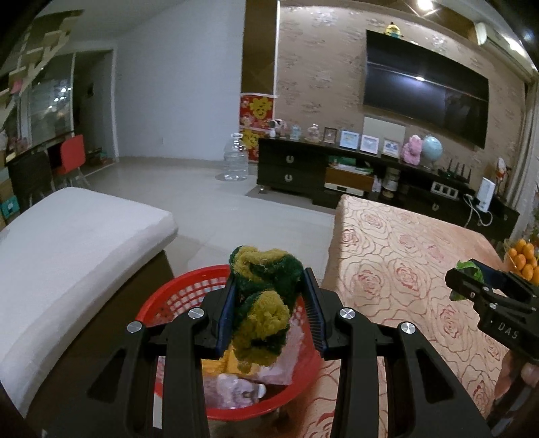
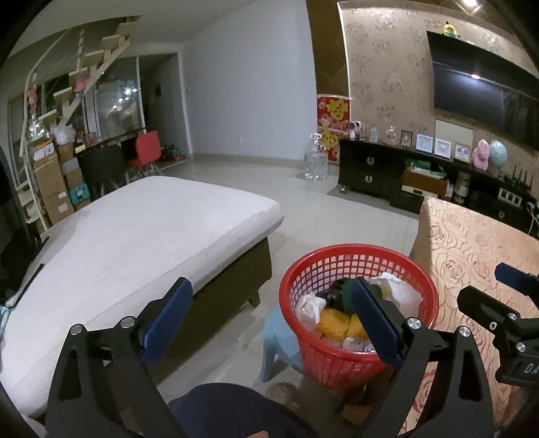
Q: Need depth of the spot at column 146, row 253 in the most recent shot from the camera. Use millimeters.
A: 378
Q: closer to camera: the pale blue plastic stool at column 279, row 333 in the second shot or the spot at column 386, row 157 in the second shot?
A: pale blue plastic stool at column 279, row 333 in the second shot
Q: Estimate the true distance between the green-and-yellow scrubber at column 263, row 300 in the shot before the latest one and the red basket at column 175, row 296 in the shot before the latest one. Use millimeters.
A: 211
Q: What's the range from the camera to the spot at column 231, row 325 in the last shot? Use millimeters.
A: 688
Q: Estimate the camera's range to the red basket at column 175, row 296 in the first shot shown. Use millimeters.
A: 250
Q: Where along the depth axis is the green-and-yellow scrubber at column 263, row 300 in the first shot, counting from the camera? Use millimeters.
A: 92
